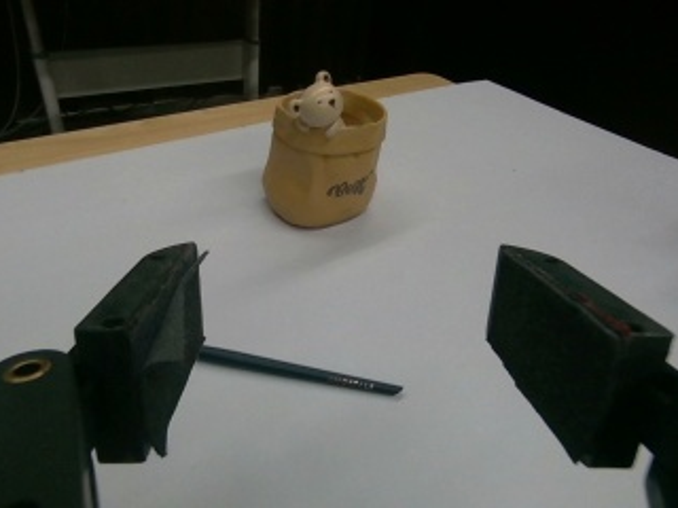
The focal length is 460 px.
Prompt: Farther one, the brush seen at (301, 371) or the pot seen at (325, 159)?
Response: the pot

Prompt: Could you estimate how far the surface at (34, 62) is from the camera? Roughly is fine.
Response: 53 inches

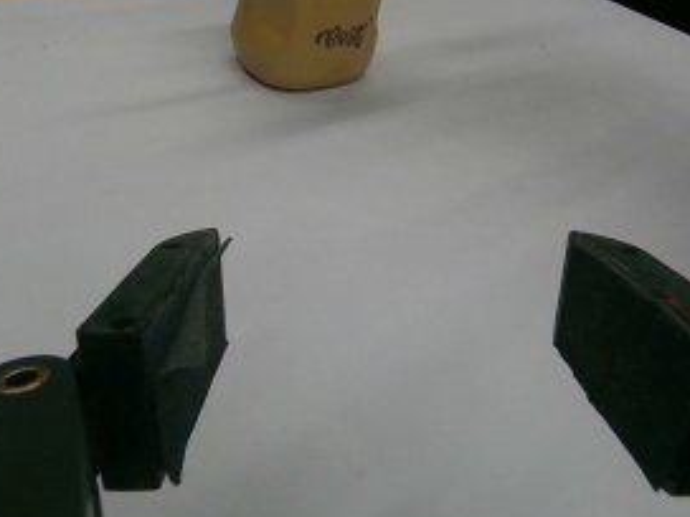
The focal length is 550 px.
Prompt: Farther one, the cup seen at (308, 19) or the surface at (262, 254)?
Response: the cup seen at (308, 19)

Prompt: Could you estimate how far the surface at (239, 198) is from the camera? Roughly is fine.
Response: 9 inches

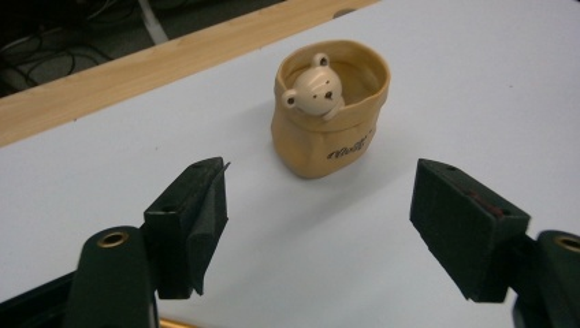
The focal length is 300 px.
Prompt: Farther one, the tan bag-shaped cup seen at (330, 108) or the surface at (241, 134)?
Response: the surface at (241, 134)

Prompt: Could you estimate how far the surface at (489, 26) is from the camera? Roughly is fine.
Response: 14 inches

